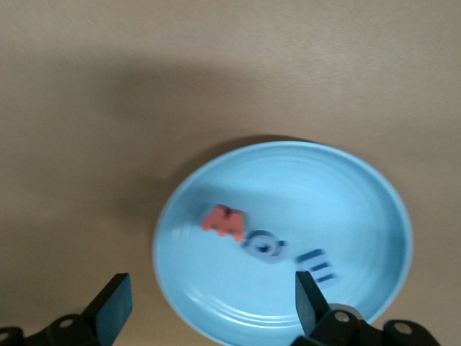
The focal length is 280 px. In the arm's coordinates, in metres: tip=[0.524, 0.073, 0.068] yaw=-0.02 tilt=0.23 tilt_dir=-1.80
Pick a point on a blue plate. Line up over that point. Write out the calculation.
Blue plate: pixel (310, 194)
Where the gripper would land: (221, 225)
Gap right in the image ≈ 0.070 m
Gap up in the image ≈ 0.023 m
Image right, in the arm's axes = (cos(yaw), sin(yaw)) = (cos(-0.02), sin(-0.02)) = (1.000, -0.020)
Image up, in the arm's axes = (-sin(yaw), cos(yaw)) = (0.020, 1.000)
Move = gap right × image right + gap up × image up = 0.070 × (1.000, -0.020) + 0.023 × (0.020, 1.000) = (0.070, 0.022) m
New position = tip + move = (0.524, 0.073) + (0.070, 0.022) = (0.594, 0.095) m
Length of the move = √(0.070² + 0.022²) = 0.073 m
Lined up already (within 0.02 m)? 0.073 ≥ 0.02, so no
